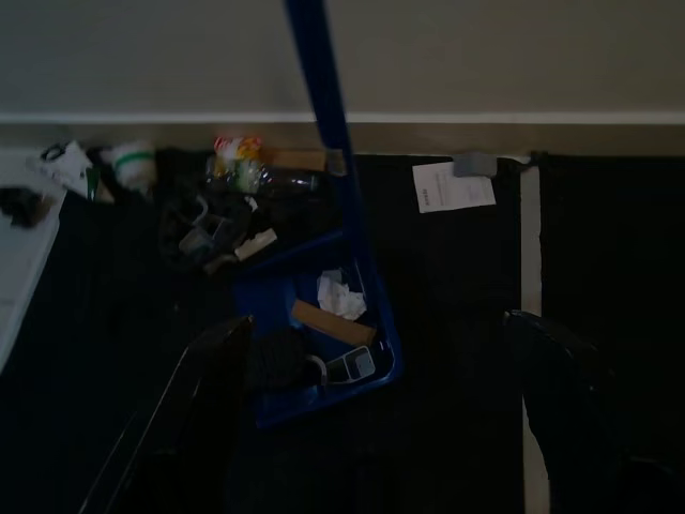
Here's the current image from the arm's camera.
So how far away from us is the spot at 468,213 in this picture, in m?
0.761 metres.
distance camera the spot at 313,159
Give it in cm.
83.8 centimetres.
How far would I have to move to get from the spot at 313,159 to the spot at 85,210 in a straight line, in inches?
18.9 inches.
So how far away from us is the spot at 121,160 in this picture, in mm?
834 millimetres.
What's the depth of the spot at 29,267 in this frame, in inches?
33.7 inches.
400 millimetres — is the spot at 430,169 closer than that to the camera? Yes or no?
No.
